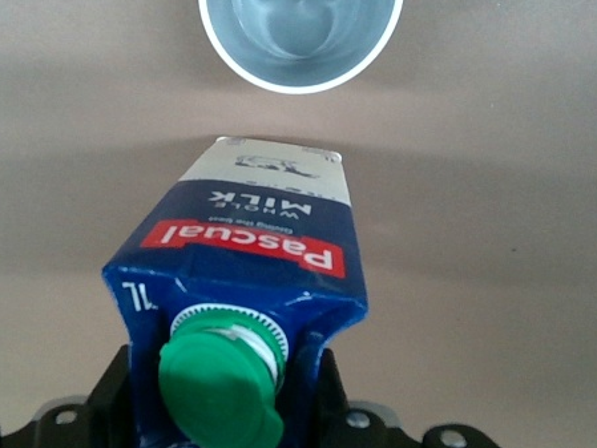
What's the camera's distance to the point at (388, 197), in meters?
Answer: approximately 0.343 m
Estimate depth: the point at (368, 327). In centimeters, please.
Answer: approximately 38.2 cm
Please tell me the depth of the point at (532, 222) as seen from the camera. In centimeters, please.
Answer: approximately 35.0 cm
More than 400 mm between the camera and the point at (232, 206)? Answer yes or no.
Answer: no
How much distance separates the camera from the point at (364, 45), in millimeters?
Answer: approximately 236 mm
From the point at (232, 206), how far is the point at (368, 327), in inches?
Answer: approximately 9.5 in
